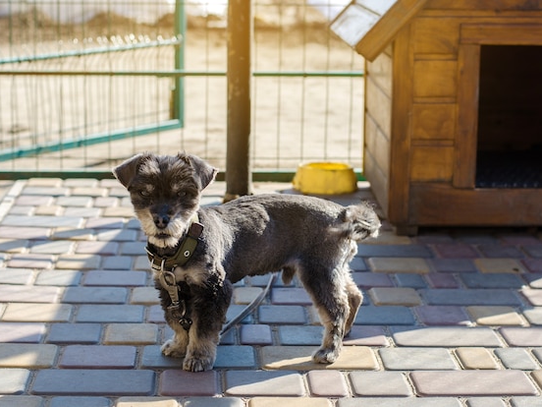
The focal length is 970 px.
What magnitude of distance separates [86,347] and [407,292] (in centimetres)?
194

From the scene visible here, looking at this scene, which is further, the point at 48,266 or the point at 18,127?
the point at 18,127

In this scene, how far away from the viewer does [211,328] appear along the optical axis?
14.7 feet

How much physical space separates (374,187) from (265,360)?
10.2 feet

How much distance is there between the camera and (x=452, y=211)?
22.0 feet

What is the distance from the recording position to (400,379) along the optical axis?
14.8 ft

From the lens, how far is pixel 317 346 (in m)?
4.92

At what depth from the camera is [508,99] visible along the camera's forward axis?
8.61m

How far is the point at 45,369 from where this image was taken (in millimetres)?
4577

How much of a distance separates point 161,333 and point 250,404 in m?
0.96

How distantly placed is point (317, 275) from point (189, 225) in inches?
28.0

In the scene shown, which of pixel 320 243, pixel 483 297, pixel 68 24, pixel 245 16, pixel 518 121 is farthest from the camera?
pixel 68 24

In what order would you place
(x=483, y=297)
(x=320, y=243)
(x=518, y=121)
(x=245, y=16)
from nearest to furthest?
(x=320, y=243) < (x=483, y=297) < (x=245, y=16) < (x=518, y=121)

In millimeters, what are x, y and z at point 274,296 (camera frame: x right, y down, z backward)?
(20, 538, -5629)

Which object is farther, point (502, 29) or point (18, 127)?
point (18, 127)

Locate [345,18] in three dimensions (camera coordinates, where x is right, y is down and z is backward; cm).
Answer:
(56, -140, -731)

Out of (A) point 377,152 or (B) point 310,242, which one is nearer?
(B) point 310,242

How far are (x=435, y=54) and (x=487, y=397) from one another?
2.86 meters

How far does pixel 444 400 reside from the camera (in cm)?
430

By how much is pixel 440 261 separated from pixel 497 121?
2751 millimetres

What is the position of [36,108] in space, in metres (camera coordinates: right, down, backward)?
(-2.44, -0.99, -10.14)

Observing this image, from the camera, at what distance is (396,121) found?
6613 mm

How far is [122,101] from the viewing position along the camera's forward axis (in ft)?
38.6
